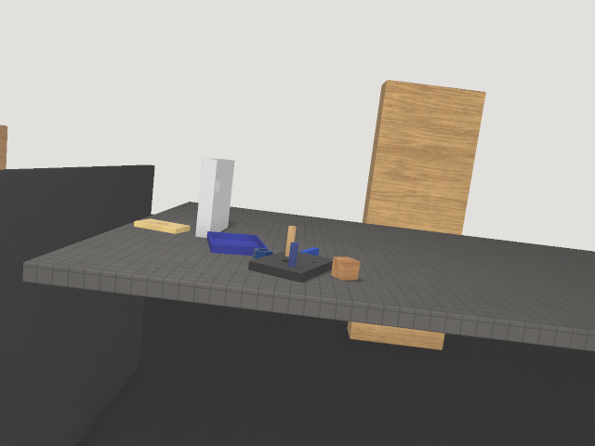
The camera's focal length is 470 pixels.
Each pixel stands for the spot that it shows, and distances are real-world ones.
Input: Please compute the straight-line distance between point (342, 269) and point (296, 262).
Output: approximately 7.9 cm
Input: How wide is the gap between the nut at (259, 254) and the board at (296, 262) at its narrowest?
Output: approximately 0.8 cm
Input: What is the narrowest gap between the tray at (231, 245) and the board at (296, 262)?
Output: approximately 3.0 cm
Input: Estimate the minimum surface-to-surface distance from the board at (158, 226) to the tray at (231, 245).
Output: approximately 7.1 cm
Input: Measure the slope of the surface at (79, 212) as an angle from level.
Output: approximately 90°
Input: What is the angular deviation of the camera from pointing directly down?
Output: approximately 82°
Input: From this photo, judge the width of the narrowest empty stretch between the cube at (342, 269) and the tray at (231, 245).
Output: approximately 14.6 cm
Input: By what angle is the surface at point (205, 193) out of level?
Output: approximately 90°
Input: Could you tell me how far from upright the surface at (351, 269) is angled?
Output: approximately 0°
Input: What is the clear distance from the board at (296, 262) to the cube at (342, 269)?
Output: approximately 1.6 cm
